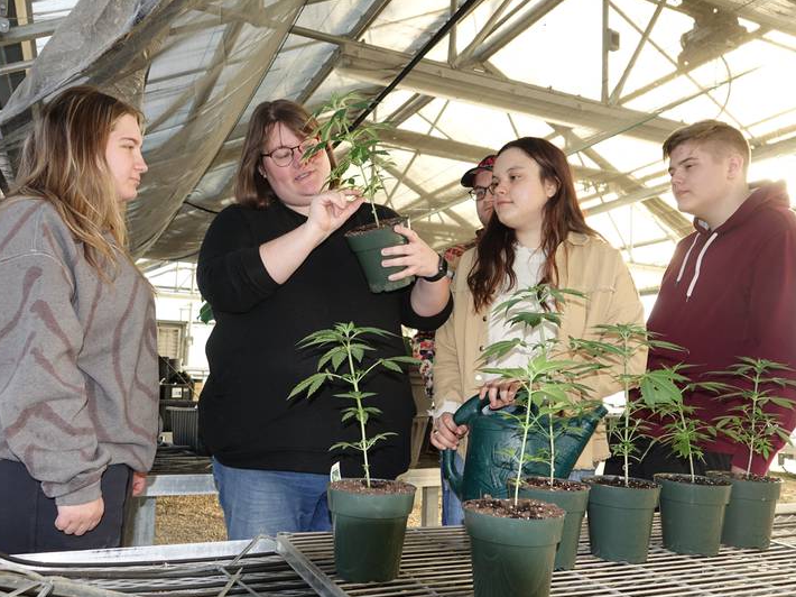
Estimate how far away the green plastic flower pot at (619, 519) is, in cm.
83.3
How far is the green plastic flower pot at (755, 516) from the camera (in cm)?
94.2
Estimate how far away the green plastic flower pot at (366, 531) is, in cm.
72.1
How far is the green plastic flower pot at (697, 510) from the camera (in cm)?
88.5
